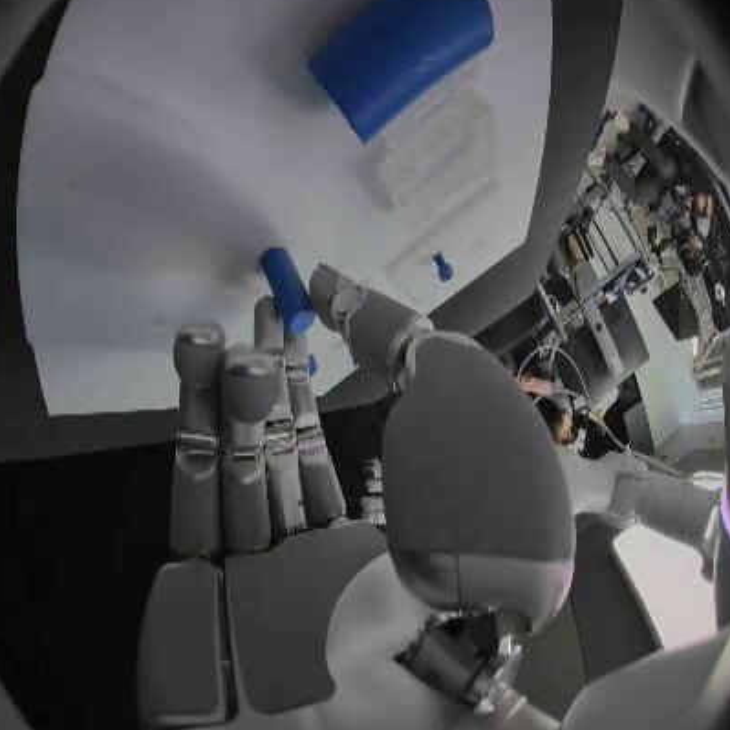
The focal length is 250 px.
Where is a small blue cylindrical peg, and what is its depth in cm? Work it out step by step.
Pixel: (284, 289)
Edge pixels: (273, 248), (303, 332)
Span in the image = sqrt((303 - 273)^2 + (332 - 248)^2) = 89 px
True span ≈ 4.1 cm
Distance from the camera = focal length * true span / span in the image = 250 * 4.1 / 89 = 11.5 cm
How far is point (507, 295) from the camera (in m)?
0.467
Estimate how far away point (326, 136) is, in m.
0.088
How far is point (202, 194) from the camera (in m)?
0.081
